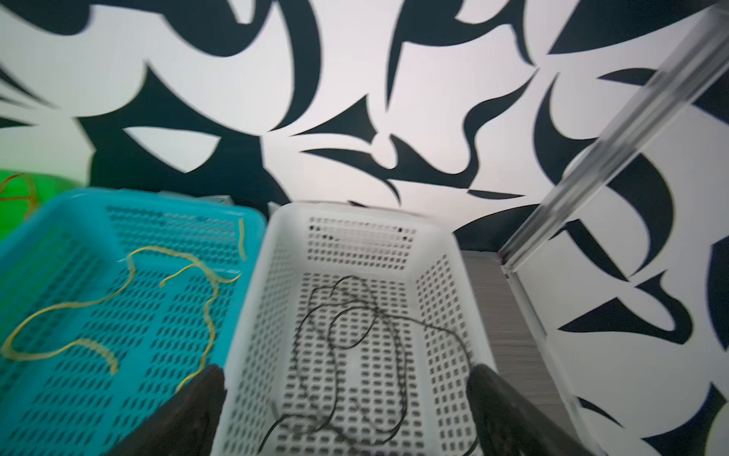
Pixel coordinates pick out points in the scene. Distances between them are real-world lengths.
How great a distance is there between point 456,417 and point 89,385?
41.8 cm

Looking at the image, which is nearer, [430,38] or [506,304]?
[430,38]

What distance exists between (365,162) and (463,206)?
19.4cm

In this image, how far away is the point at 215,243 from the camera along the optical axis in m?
0.37

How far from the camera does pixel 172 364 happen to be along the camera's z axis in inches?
12.16

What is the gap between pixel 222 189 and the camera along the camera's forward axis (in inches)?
15.77

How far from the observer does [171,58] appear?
0.28 m

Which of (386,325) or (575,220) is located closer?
(386,325)

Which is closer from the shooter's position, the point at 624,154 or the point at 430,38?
the point at 430,38

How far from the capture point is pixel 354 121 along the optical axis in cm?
33.5

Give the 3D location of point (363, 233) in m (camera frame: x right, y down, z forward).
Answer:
(0.019, 0.005, 0.387)

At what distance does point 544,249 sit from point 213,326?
565 mm

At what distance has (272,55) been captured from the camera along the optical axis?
0.28 metres

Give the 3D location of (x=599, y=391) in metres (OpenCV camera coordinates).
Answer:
(0.365, 0.221, 0.374)

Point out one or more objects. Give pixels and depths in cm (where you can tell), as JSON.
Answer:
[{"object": "black cable", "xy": [376, 310]}, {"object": "pale yellow cable", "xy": [165, 249]}, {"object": "white basket", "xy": [272, 237], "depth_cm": 32.6}]

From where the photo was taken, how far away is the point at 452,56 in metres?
0.29

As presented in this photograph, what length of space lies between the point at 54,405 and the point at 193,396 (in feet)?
1.18

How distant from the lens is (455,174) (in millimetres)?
399
